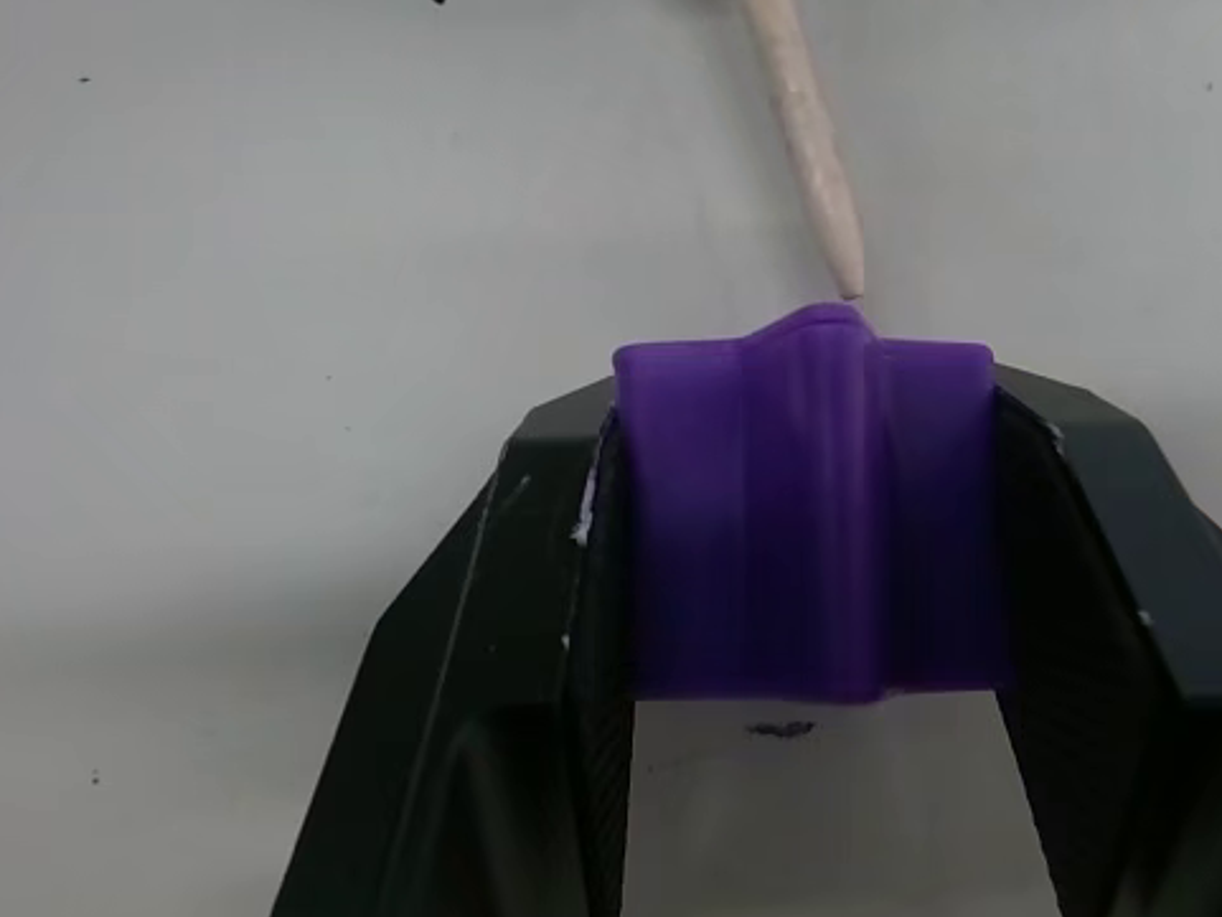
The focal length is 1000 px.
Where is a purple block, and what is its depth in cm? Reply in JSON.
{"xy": [811, 455], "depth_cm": 7.7}
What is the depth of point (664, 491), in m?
0.08
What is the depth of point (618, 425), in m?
0.08
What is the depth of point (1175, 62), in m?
0.12
